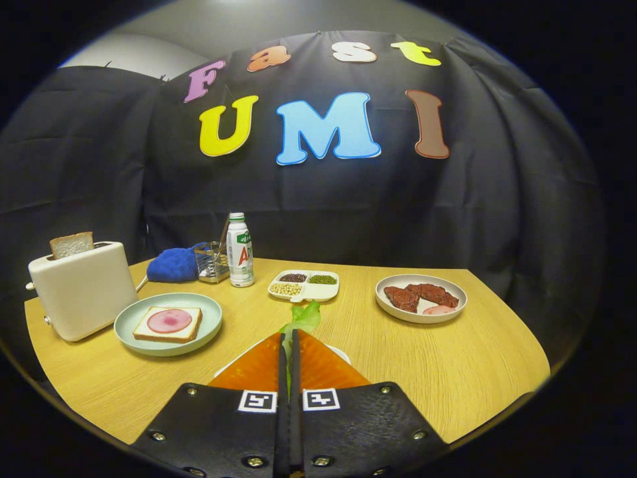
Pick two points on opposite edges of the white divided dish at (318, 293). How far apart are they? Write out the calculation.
Actual size ≈ 16.8 cm
Edges: (268, 286), (339, 286)
Size in pixels = 339 - 268 = 71 px
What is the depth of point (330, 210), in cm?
68.6
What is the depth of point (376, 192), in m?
0.620
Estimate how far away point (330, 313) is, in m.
0.395
